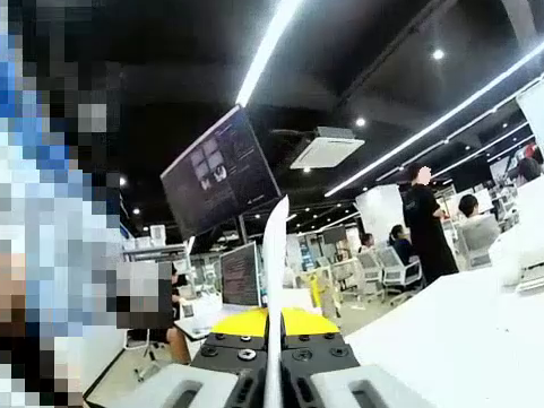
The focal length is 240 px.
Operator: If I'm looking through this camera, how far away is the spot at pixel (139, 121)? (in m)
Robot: Roughly 2.43 metres.
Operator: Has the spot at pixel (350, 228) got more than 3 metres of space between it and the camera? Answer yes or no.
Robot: Yes.
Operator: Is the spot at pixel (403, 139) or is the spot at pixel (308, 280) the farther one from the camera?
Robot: The spot at pixel (403, 139).
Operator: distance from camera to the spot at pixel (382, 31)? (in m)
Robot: Roughly 1.80 metres.
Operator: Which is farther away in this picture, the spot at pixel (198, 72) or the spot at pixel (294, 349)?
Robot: The spot at pixel (198, 72).
